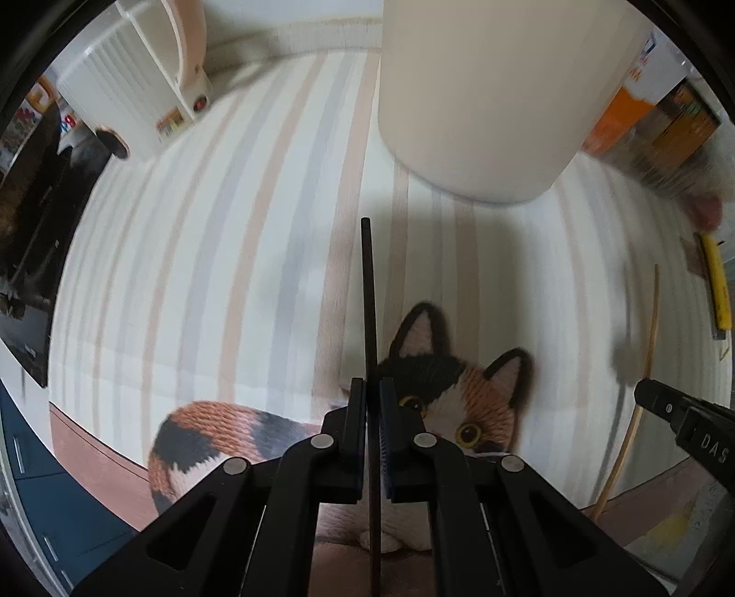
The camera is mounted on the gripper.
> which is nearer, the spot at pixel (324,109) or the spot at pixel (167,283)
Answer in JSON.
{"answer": "spot at pixel (167,283)"}
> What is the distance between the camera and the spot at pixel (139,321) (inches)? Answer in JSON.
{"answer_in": 6.9}
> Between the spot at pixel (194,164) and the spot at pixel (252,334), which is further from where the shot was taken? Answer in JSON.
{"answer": "spot at pixel (194,164)"}
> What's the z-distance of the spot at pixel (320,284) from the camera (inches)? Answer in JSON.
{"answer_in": 7.0}
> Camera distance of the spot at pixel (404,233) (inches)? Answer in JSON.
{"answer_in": 7.2}
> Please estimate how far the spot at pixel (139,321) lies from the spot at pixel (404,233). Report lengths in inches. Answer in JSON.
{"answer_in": 8.8}
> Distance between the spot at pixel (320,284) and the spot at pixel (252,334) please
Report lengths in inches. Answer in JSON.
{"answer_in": 2.2}
